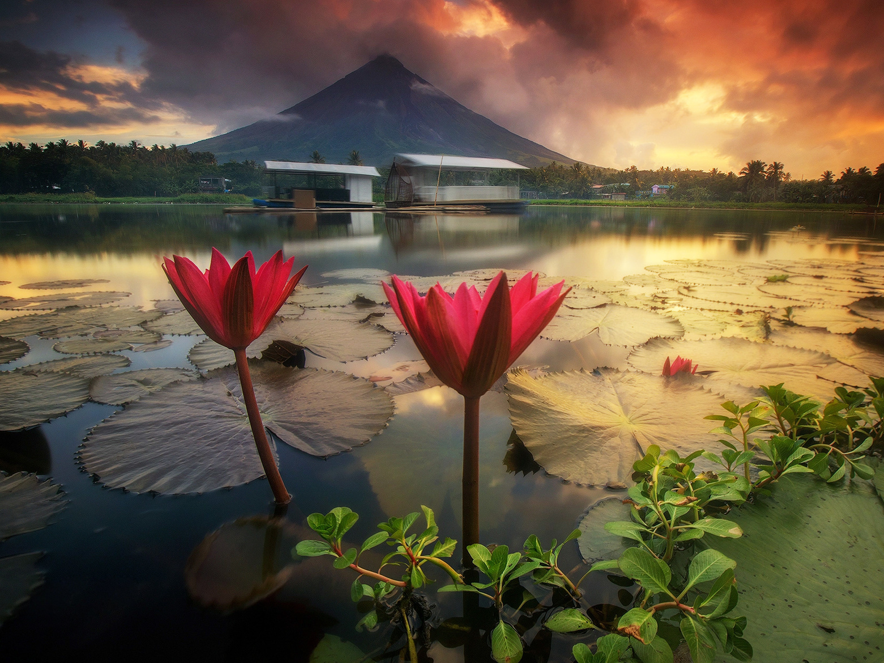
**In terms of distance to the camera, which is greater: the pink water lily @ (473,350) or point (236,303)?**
point (236,303)

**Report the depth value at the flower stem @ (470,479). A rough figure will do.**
roughly 360 mm

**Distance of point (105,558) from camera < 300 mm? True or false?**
false

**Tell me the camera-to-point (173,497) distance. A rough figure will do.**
roughly 481 mm

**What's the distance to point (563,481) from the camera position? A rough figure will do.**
roughly 519 mm

